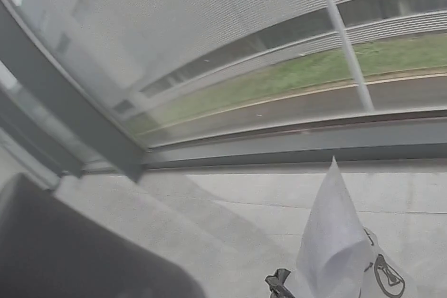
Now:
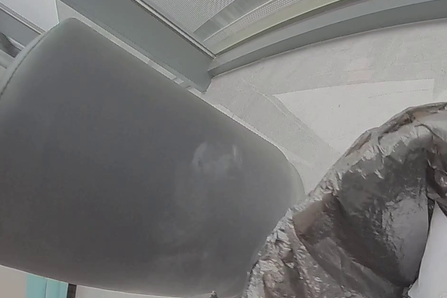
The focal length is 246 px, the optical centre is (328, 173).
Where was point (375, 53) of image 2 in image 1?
[274, 190]
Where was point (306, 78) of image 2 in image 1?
[220, 201]
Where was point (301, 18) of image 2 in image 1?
[222, 139]
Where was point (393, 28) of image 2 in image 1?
[292, 166]
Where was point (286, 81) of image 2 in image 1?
[204, 199]
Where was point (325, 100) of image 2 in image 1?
[231, 229]
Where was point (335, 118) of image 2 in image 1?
[237, 249]
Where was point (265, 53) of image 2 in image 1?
[190, 163]
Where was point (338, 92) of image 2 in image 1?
[242, 223]
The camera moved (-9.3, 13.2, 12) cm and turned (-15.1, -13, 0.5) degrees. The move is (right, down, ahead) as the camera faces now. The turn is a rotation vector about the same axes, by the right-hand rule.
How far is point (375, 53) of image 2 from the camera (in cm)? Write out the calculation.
Match in image 1: (274, 190)
Lens distortion: too large to triangulate
Depth by eye ≈ 47.6 cm
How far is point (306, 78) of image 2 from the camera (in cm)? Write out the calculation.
Match in image 1: (220, 201)
Lens distortion: too large to triangulate
Depth by eye ≈ 57.6 cm
